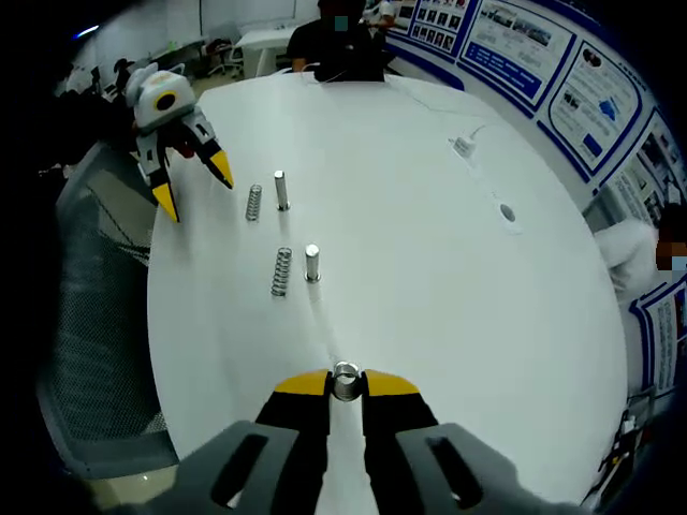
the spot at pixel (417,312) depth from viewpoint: 0.24 metres.
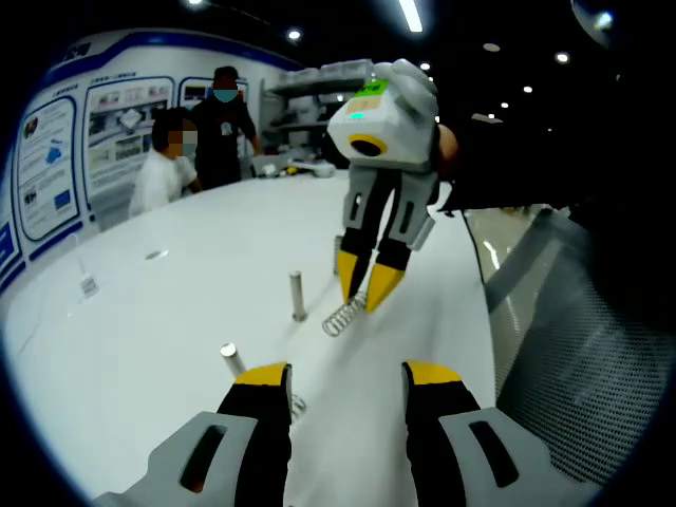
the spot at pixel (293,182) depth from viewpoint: 1.08 metres.
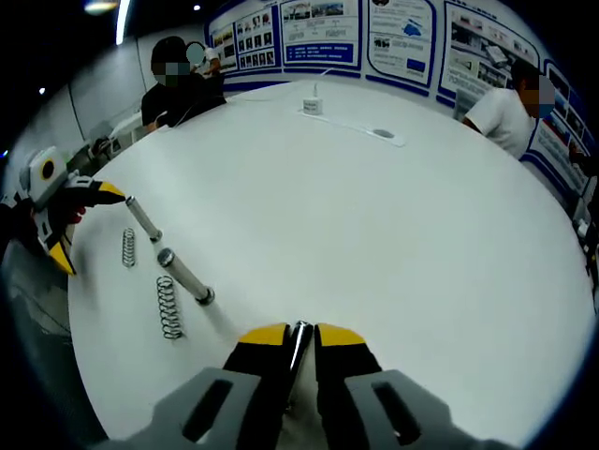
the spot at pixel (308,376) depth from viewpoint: 0.10 metres.
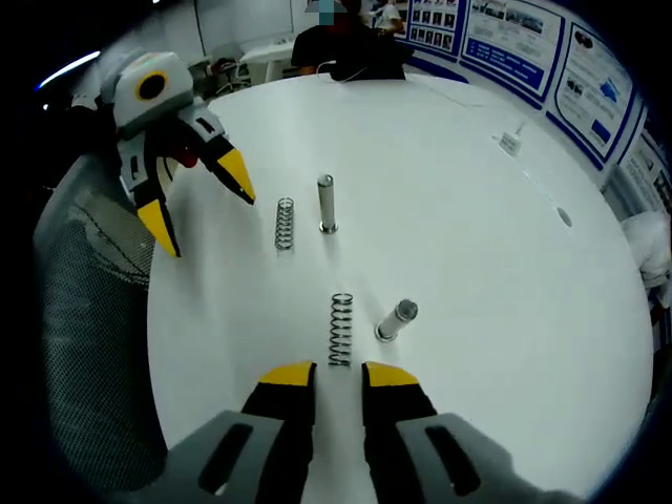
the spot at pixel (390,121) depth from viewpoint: 0.31 metres.
